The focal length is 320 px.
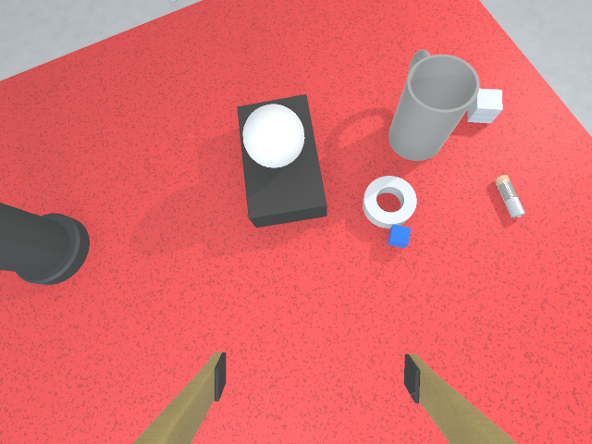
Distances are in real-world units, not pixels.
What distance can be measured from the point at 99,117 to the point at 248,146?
289 millimetres

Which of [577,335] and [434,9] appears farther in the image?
[434,9]

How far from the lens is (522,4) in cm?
132.8

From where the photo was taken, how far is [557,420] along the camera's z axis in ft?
1.022

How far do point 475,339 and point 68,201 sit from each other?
534mm

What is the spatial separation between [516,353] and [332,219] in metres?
0.241

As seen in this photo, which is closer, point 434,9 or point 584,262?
point 584,262

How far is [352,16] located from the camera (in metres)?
0.477

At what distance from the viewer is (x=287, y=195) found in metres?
0.359

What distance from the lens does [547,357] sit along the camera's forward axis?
328mm

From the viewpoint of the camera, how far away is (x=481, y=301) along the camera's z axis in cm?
34.9

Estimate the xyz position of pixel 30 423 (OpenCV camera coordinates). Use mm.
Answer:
(-298, 226, 355)

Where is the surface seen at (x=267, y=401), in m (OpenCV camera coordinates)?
(-0.030, 0.193, 0.340)

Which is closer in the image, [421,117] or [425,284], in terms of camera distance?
[421,117]

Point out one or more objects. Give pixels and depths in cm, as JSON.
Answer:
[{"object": "block", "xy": [399, 236], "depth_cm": 35.7}, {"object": "mug", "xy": [434, 90], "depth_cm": 36.9}, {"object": "battery", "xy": [510, 196], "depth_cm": 36.5}, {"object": "ball", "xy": [273, 136], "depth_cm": 31.2}, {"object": "box", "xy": [288, 183], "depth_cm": 36.3}]

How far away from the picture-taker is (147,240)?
1.328 ft

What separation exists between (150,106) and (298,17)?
0.862 ft

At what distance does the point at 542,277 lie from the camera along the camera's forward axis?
35.0cm
